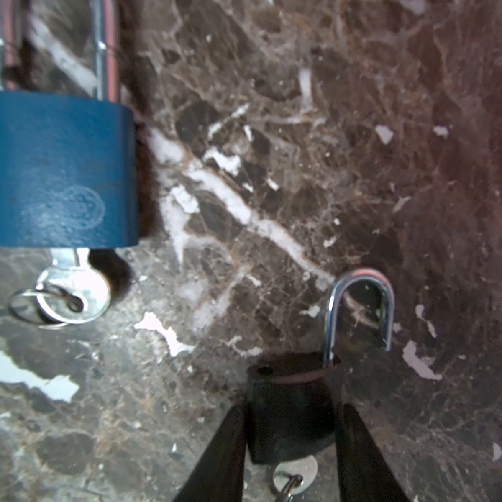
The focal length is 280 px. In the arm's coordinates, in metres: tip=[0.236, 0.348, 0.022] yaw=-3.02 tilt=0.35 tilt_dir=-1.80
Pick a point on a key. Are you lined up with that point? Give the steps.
Key: pixel (296, 479)
Going straight down, the gripper lands at: (284, 421)
Offset right in the picture ≈ 0.005 m
Offset up in the picture ≈ -0.030 m
Picture right, in the arm's axes = (cos(yaw), sin(yaw)) = (cos(-3.02), sin(-3.02)) = (-0.993, -0.121)
Picture up, in the arm's axes = (-sin(yaw), cos(yaw)) = (0.121, -0.993)
Move = offset right * picture right + offset up * picture up = 0.005 * (-0.993, -0.121) + (-0.030) * (0.121, -0.993) = (-0.009, 0.029) m
Target = tip + move = (0.236, 0.348) + (-0.009, 0.029) = (0.227, 0.377) m
Length of the move = sqrt((-0.009)^2 + 0.029^2) = 0.030 m
Lined up (within 0.02 m)? 0.030 >= 0.02, so no
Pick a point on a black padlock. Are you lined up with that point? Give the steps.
Black padlock: pixel (292, 387)
Going straight down, the gripper lands at: (284, 421)
Offset right in the picture ≈ 0.001 m
Offset up in the picture ≈ 0.016 m
Picture right, in the arm's axes = (cos(yaw), sin(yaw)) = (cos(-3.02), sin(-3.02)) = (-0.993, -0.121)
Picture up, in the arm's axes = (-sin(yaw), cos(yaw)) = (0.121, -0.993)
Move = offset right * picture right + offset up * picture up = 0.001 * (-0.993, -0.121) + 0.016 * (0.121, -0.993) = (0.001, -0.016) m
Target = tip + move = (0.236, 0.348) + (0.001, -0.016) = (0.237, 0.332) m
Length of the move = sqrt(0.001^2 + (-0.016)^2) = 0.016 m
Lined up (within 0.02 m)? 0.016 < 0.02, so yes
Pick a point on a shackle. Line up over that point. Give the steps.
Shackle: pixel (364, 274)
Going straight down, the gripper lands at: (284, 421)
Offset right in the picture ≈ 0.028 m
Offset up in the picture ≈ 0.045 m
Picture right, in the arm's axes = (cos(yaw), sin(yaw)) = (cos(-3.02), sin(-3.02)) = (-0.993, -0.121)
Picture up, in the arm's axes = (-sin(yaw), cos(yaw)) = (0.121, -0.993)
Move = offset right * picture right + offset up * picture up = 0.028 * (-0.993, -0.121) + 0.045 * (0.121, -0.993) = (-0.022, -0.048) m
Target = tip + move = (0.236, 0.348) + (-0.022, -0.048) = (0.214, 0.300) m
Length of the move = sqrt((-0.022)^2 + (-0.048)^2) = 0.053 m
Lined up before moving (within 0.02 m)? 0.053 >= 0.02, so no
